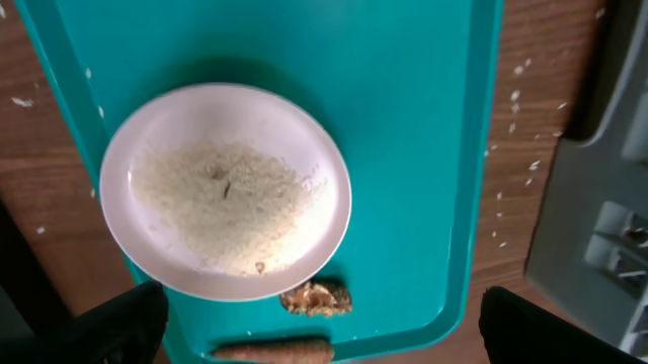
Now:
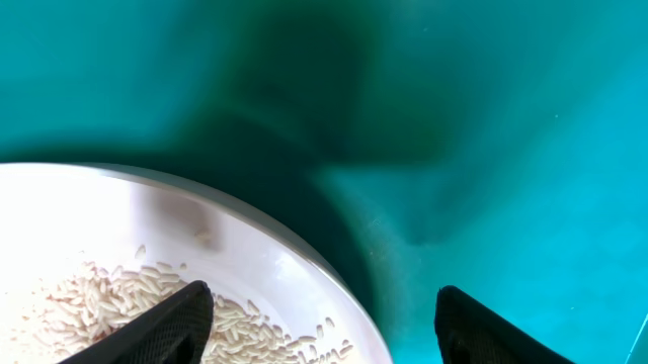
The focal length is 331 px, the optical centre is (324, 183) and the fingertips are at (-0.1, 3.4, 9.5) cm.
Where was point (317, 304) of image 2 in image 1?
[313, 157]
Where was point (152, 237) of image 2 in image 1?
[242, 127]
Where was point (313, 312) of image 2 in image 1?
[311, 161]
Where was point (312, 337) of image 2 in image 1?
[310, 176]
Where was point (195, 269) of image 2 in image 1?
[259, 141]
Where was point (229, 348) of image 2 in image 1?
[273, 181]
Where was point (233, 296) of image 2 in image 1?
[275, 155]
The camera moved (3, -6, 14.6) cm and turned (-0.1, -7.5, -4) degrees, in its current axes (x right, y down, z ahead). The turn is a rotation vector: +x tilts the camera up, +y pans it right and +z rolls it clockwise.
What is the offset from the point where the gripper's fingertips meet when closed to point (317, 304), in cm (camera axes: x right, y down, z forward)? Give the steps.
Same point in image 1: (313, 157)
Lens distortion: small
With the camera's turn undone = (313, 157) rotated by (0.1, 7.5, 4) degrees = (358, 157)
Parallax in y = 157 - 304 = -147 px
Pixels from centre = 157 - 183 = -26 px
Depth = (focal length · move down - pixels from centre · move ahead) / parallax = (331 · (-6) - (-26) · 14.6) / (-147) = (-1986 - (-379.6)) / (-147) = -1606.4 / (-147) = 10.9 cm
Right of the camera = (x - centre x) · depth / focal length = (317 - 324) · 10.9 / 331 = -0.2 cm
Down from the camera = (y - centre y) · depth / focal length = (304 - 183) · 10.9 / 331 = 4.0 cm
Offset = (right, down, depth) - fingertips = (-0.2, 4.0, 10.9) - (-0.1, 3.4, 9.5) = (-0.1, 0.6, 1.4) cm
Is that point where the fingertips would close? maybe
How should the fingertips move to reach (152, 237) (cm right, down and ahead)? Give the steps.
Same point in image 1: (242, 127)
Lens distortion: small
With the camera's turn undone = (242, 127) rotated by (0.1, 7.5, 4) degrees = (291, 124)
Parallax in x = 291 - 152 = 139 px
Pixels from centre = 291 - 324 = -33 px
Depth = (focal length · move right - pixels from centre · move ahead) / parallax = (331 · 3 - (-33) · 14.6) / 139 = (993 - (-481.8)) / 139 = 1474.8 / 139 = 10.6 cm
Right of the camera = (x - centre x) · depth / focal length = (152 - 324) · 10.6 / 331 = -5.5 cm
Down from the camera = (y - centre y) · depth / focal length = (237 - 183) · 10.6 / 331 = 1.7 cm
Offset = (right, down, depth) - fingertips = (-5.5, 1.7, 10.6) - (-0.1, 3.4, 9.5) = (-5.4, -1.7, 1.1) cm
Is that point where the fingertips would close? no
